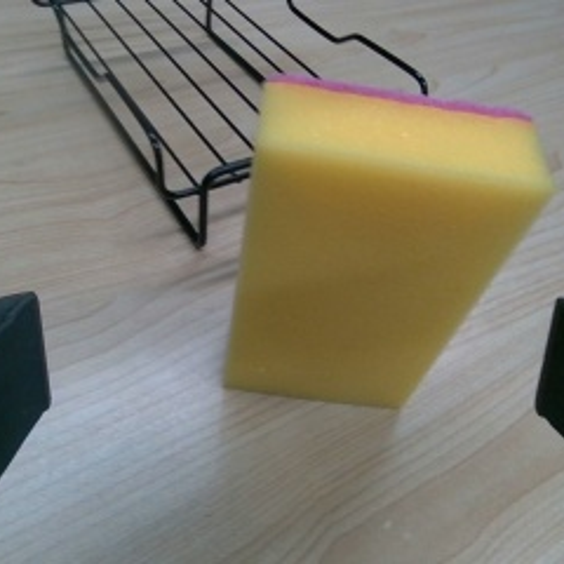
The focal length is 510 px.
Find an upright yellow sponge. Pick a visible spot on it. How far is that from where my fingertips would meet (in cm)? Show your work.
Where the fingertips would meet: pixel (283, 316), depth ≈ 11.4 cm
Upright yellow sponge: pixel (381, 240), depth ≈ 12.9 cm
Forward = object depth − fingertip depth = 12.9 − 11.4 = 1.5 cm
Right of the fingertips ≈ 2.6 cm
Down from the fingertips ≈ -1.8 cm
Distance = √(forward² + right² + down²) = √(1.5² + 2.6² + (-1.8)²) = 3.5 cm
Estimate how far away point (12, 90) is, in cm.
30.4
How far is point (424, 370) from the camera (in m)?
0.17
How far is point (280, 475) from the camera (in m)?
0.17
